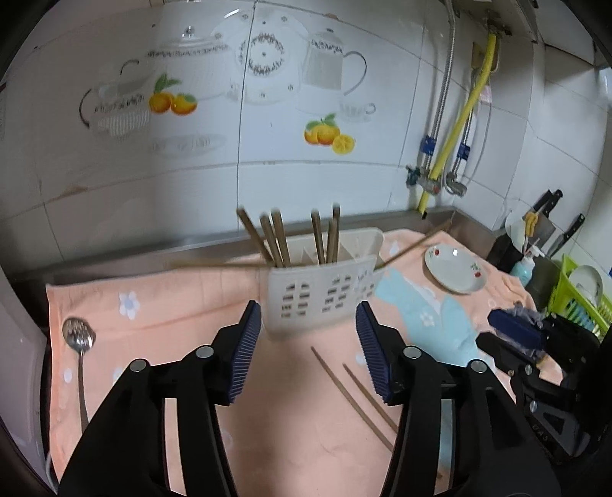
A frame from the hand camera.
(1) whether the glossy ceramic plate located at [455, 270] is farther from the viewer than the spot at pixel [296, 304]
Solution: Yes.
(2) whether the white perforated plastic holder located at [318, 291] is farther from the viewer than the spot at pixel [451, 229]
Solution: No.
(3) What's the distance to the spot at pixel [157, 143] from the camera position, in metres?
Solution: 0.237 metres.
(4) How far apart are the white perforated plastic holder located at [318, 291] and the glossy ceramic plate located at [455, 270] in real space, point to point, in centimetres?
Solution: They're about 44.0 centimetres apart.
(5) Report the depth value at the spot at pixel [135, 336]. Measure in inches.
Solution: The depth is 11.1 inches.
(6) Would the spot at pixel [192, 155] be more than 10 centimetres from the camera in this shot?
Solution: Yes.
